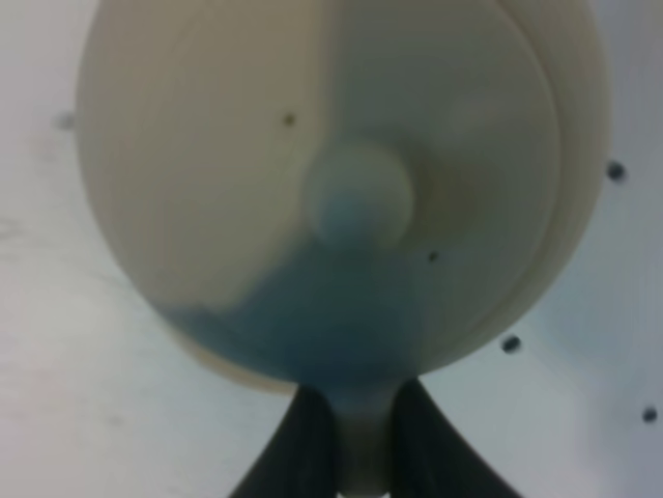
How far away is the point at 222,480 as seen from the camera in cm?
23.7

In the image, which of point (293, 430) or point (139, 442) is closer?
point (293, 430)

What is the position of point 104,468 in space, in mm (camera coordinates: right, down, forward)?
(-83, 79, 232)

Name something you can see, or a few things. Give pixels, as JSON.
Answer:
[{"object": "squat round tan-beige clay teapot", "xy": [312, 176]}]

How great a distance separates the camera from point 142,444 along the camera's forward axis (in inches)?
9.14

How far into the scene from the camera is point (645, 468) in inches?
9.94

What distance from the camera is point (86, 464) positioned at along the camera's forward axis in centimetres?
23.1

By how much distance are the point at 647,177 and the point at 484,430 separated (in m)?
0.11

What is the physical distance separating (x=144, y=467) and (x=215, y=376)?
1.71 inches

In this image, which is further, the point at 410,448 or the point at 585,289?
the point at 585,289

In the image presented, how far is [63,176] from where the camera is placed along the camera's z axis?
0.21 meters

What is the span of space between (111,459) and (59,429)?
22mm

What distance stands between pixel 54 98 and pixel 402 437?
166 millimetres

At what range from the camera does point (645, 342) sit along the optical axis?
0.24 metres

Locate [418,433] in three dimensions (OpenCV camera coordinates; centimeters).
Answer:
(1.3, 2.7, 9.4)

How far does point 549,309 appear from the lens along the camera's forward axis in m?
0.24

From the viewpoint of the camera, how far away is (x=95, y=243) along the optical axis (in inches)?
8.57
